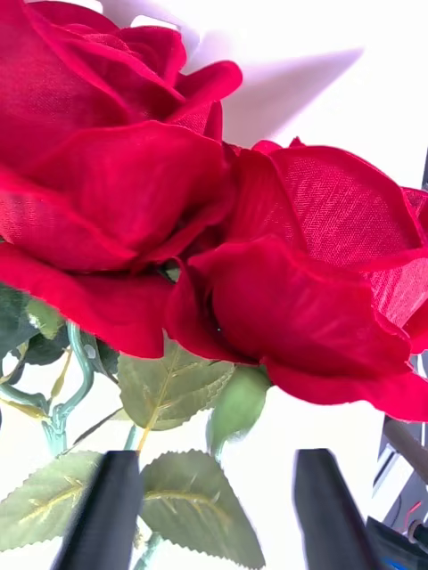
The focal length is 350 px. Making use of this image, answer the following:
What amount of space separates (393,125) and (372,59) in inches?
2.18

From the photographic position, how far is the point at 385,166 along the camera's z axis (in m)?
0.30

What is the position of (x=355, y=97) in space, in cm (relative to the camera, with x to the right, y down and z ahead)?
(11.1, -14.5, 26.5)

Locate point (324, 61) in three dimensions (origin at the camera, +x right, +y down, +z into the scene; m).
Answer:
(0.081, -0.159, 0.245)

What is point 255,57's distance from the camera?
219mm

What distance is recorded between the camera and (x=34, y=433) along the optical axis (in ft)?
0.62

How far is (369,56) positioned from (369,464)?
38.6 centimetres

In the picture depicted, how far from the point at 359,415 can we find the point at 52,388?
294mm

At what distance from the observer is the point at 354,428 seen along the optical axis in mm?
345

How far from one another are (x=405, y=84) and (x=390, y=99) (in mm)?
22

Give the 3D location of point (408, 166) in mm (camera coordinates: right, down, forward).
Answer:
(179, -107, 312)

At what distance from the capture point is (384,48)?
0.27 meters

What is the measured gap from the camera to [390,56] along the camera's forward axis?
275 millimetres

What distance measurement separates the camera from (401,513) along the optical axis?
6.025ft

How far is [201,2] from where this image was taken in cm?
19.5

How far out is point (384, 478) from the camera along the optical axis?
1712 millimetres
